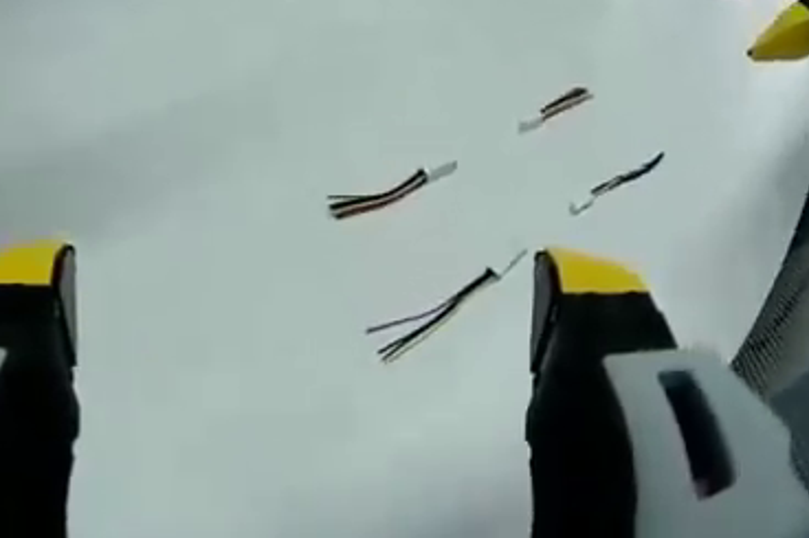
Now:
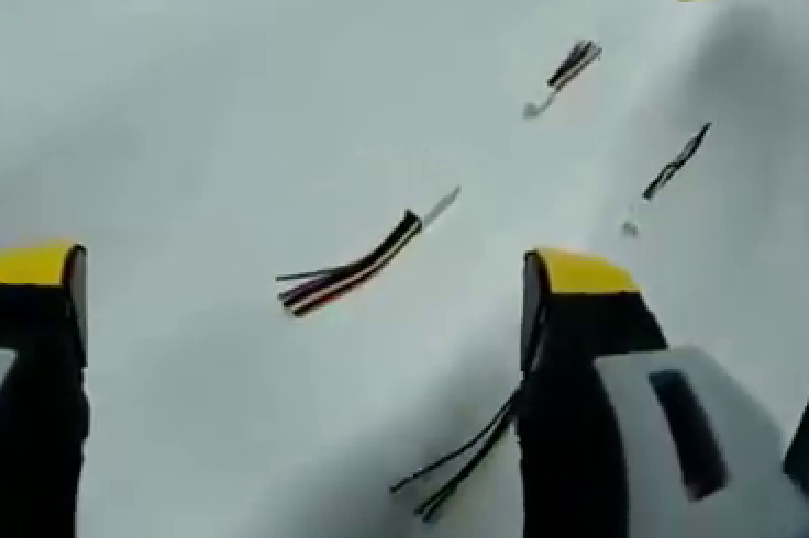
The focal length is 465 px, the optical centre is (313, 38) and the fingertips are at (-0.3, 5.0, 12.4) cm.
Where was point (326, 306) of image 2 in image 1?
[356, 216]
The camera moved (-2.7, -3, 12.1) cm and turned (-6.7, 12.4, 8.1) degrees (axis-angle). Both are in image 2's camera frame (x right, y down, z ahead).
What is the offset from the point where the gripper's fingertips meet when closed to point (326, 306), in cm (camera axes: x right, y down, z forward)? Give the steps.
In image 1: (356, 216)
Lens distortion: too large to triangulate
Depth ≈ 16.2 cm
Right of the camera ≈ 0.5 cm
Down from the camera ≈ 10.6 cm
Offset = (right, down, depth) − fingertips = (0.5, 10.6, 16.2) − (-0.3, 5.0, 12.4) = (0.8, 5.6, 3.8) cm
Between the fingers? no
